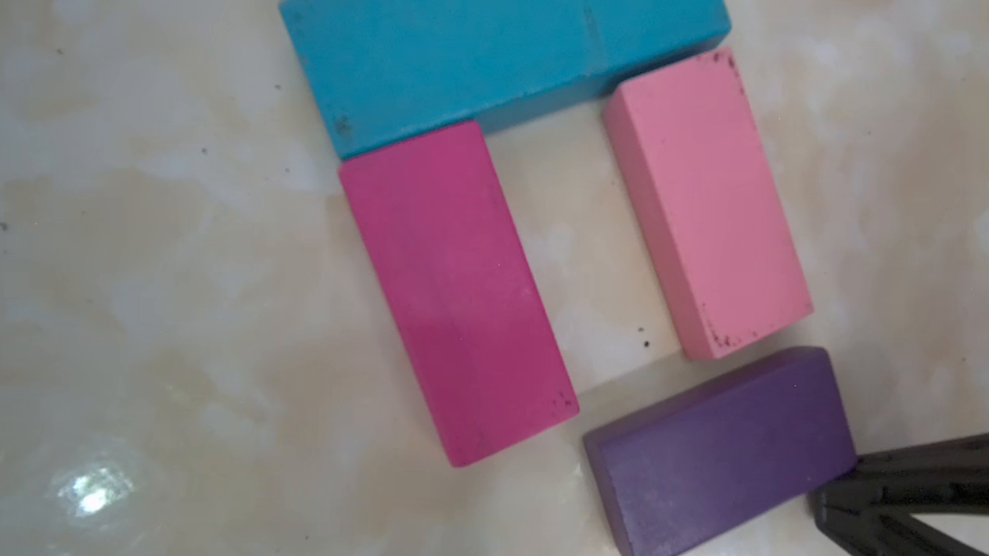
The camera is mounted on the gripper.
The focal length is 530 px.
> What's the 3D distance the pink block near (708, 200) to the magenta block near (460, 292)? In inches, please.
2.3 inches
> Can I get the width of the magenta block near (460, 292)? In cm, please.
2.8 centimeters
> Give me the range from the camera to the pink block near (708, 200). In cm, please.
11.6 centimeters
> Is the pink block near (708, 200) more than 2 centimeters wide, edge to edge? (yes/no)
yes
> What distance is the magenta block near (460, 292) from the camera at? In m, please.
0.105 meters
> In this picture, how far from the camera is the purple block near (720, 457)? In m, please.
0.119 meters
